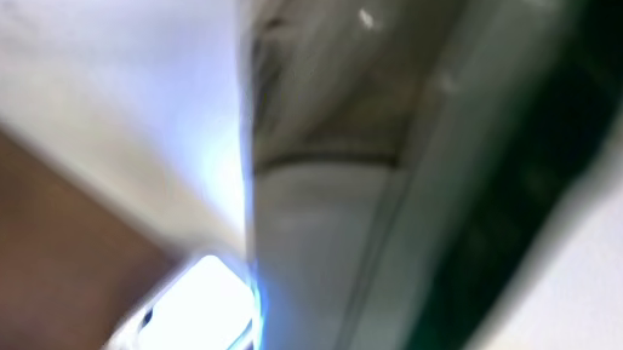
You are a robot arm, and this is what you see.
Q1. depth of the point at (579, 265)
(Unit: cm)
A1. 25 cm

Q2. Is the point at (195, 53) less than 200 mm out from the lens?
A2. no

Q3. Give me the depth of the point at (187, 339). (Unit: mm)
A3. 326 mm

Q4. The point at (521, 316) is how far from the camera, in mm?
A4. 286 mm

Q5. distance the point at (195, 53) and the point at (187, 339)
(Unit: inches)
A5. 9 in

